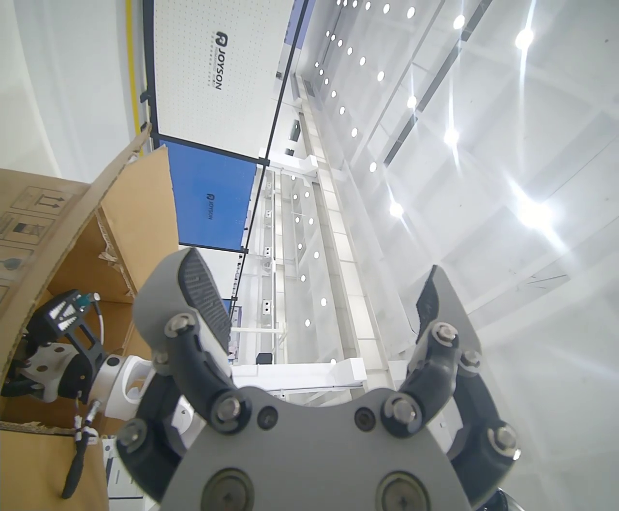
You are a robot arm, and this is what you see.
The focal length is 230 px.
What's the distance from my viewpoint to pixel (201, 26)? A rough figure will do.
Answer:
about 1.5 m
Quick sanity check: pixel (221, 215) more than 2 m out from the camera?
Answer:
yep
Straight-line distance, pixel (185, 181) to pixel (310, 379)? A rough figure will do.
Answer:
about 5.1 m
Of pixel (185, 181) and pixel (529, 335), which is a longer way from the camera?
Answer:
pixel (529, 335)
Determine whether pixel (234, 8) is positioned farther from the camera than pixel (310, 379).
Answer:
nope
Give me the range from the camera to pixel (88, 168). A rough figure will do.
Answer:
about 1.4 m
